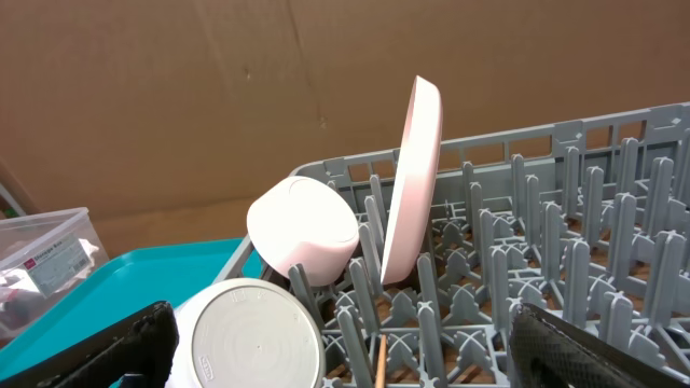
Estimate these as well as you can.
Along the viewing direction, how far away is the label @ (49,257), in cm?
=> 47.8 centimetres
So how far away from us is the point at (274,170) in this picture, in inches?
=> 26.3 inches
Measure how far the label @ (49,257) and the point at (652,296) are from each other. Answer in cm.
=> 66.6 centimetres
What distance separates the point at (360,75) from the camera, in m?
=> 0.561 metres
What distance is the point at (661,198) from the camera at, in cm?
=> 32.2 centimetres
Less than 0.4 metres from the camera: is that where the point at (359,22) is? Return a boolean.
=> False
